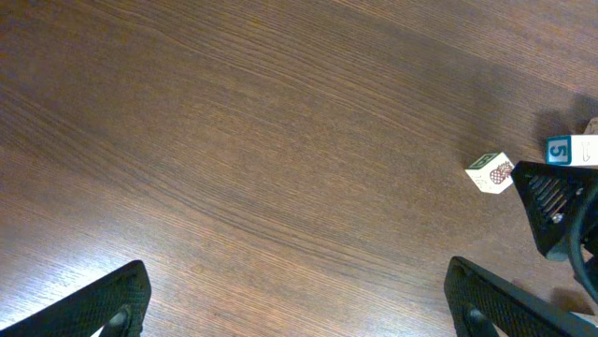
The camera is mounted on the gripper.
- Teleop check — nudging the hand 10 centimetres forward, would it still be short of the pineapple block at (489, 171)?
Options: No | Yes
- Yes
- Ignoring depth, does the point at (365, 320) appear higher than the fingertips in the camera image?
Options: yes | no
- no
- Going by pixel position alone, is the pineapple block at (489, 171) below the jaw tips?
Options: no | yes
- no
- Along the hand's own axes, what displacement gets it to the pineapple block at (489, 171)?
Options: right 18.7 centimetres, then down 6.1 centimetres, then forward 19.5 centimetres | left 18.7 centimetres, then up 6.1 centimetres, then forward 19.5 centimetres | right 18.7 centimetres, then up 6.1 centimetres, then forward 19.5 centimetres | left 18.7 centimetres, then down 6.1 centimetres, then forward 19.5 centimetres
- right 18.7 centimetres, then down 6.1 centimetres, then forward 19.5 centimetres
